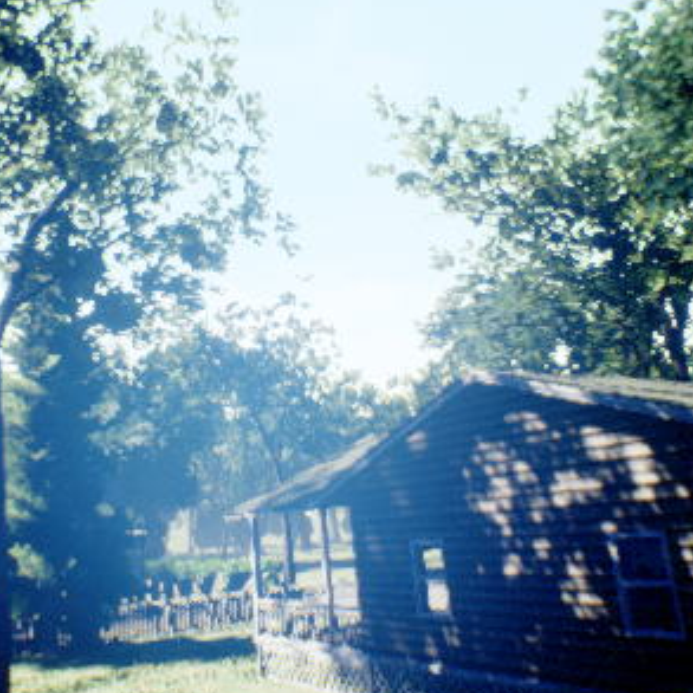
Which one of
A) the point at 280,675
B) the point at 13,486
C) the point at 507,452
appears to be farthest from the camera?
the point at 13,486

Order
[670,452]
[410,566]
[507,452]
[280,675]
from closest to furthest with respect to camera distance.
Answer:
[670,452] → [507,452] → [410,566] → [280,675]

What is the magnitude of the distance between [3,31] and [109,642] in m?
25.0

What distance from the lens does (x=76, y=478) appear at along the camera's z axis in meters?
27.9

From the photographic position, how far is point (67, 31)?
18.1 meters

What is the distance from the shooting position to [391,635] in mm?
17637

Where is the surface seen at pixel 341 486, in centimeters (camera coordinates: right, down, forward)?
(-22, 332, 1865)

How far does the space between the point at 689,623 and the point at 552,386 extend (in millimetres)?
4055

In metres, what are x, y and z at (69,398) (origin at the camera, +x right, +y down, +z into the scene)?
(-11.08, 2.03, 29.30)

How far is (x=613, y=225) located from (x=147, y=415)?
173 feet

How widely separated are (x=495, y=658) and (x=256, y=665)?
1088cm

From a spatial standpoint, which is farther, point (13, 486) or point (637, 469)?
point (13, 486)

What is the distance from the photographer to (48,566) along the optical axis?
87.5 ft

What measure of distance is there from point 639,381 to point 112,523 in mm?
21692

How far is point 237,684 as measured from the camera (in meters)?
21.1

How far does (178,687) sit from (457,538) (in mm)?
10117

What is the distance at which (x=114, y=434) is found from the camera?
72.3m

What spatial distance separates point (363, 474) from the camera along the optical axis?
18.7 metres

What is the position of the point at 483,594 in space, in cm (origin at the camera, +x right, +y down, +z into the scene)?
(258, 481, 1556)

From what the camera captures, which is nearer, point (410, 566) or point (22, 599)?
point (410, 566)

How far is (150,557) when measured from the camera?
7032cm

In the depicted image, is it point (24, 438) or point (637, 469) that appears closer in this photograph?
point (637, 469)

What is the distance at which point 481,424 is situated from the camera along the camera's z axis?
15.8 meters
